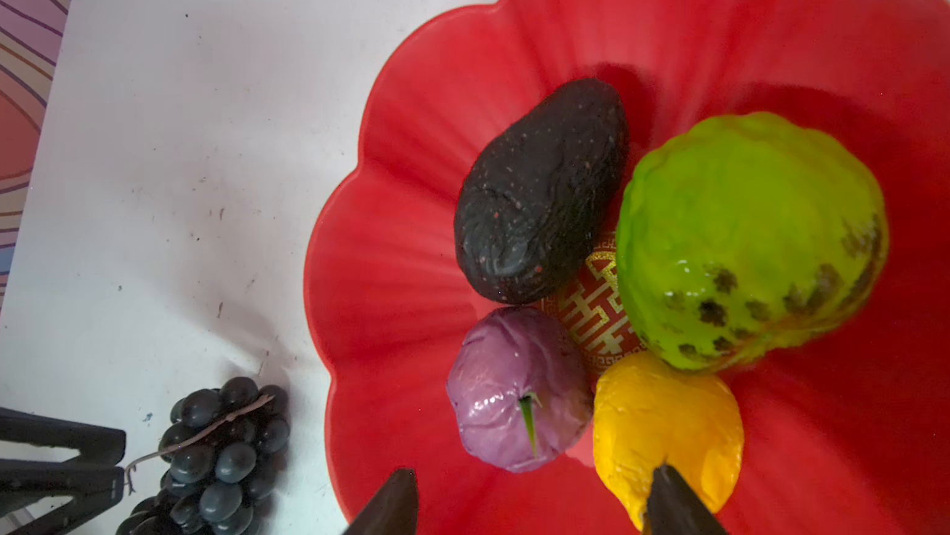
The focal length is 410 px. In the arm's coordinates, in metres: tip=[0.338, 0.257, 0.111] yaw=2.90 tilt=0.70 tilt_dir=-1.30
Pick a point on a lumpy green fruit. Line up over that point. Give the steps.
Lumpy green fruit: pixel (751, 220)
Going straight down, the gripper lands at: (590, 425)
Gap right in the image ≈ 0.050 m
Gap up in the image ≈ 0.059 m
Image right, in the arm's axes = (cos(yaw), sin(yaw)) = (cos(2.90), sin(2.90)) = (-0.971, 0.239)
Image up, in the arm's axes = (-sin(yaw), cos(yaw)) = (-0.239, -0.971)
Move = gap right * image right + gap up * image up = 0.050 * (-0.971, 0.239) + 0.059 * (-0.239, -0.971) = (-0.063, -0.045) m
New position = tip + move = (0.338, 0.257) + (-0.063, -0.045) = (0.275, 0.212) m
Distance to move = sqrt((-0.063)^2 + (-0.045)^2) = 0.077 m
Lined up before the move (within 0.02 m)? 0.077 >= 0.02, so no
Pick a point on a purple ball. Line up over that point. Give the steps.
Purple ball: pixel (518, 359)
Going straight down, the gripper lands at: (590, 425)
Gap right in the image ≈ -0.024 m
Gap up in the image ≈ 0.022 m
Image right, in the arm's axes = (cos(yaw), sin(yaw)) = (cos(2.90), sin(2.90)) = (-0.971, 0.239)
Image up, in the arm's axes = (-sin(yaw), cos(yaw)) = (-0.239, -0.971)
Move = gap right * image right + gap up * image up = -0.024 * (-0.971, 0.239) + 0.022 * (-0.239, -0.971) = (0.018, -0.027) m
New position = tip + move = (0.338, 0.257) + (0.018, -0.027) = (0.356, 0.230) m
Distance to move = sqrt(0.018^2 + (-0.027)^2) = 0.032 m
Lined up before the move (within 0.02 m)? 0.032 >= 0.02, so no
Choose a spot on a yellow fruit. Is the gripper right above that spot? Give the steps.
Yellow fruit: pixel (665, 413)
Going straight down, the gripper lands at: (590, 425)
Gap right in the image ≈ 0.026 m
Gap up in the image ≈ 0.007 m
Image right, in the arm's axes = (cos(yaw), sin(yaw)) = (cos(2.90), sin(2.90)) = (-0.971, 0.239)
Image up, in the arm's axes = (-sin(yaw), cos(yaw)) = (-0.239, -0.971)
Move = gap right * image right + gap up * image up = 0.026 * (-0.971, 0.239) + 0.007 * (-0.239, -0.971) = (-0.027, -0.001) m
New position = tip + move = (0.338, 0.257) + (-0.027, -0.001) = (0.311, 0.256) m
Distance to move = sqrt((-0.027)^2 + (-0.001)^2) = 0.027 m
Lined up (within 0.02 m)? 0.027 >= 0.02, so no
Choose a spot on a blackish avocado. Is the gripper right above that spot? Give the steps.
Blackish avocado: pixel (542, 182)
Going straight down, the gripper lands at: (590, 425)
Gap right in the image ≈ -0.013 m
Gap up in the image ≈ 0.080 m
Image right, in the arm's axes = (cos(yaw), sin(yaw)) = (cos(2.90), sin(2.90)) = (-0.971, 0.239)
Image up, in the arm's axes = (-sin(yaw), cos(yaw)) = (-0.239, -0.971)
Move = gap right * image right + gap up * image up = -0.013 * (-0.971, 0.239) + 0.080 * (-0.239, -0.971) = (-0.006, -0.081) m
New position = tip + move = (0.338, 0.257) + (-0.006, -0.081) = (0.332, 0.176) m
Distance to move = sqrt((-0.006)^2 + (-0.081)^2) = 0.081 m
Lined up (within 0.02 m)? 0.081 >= 0.02, so no
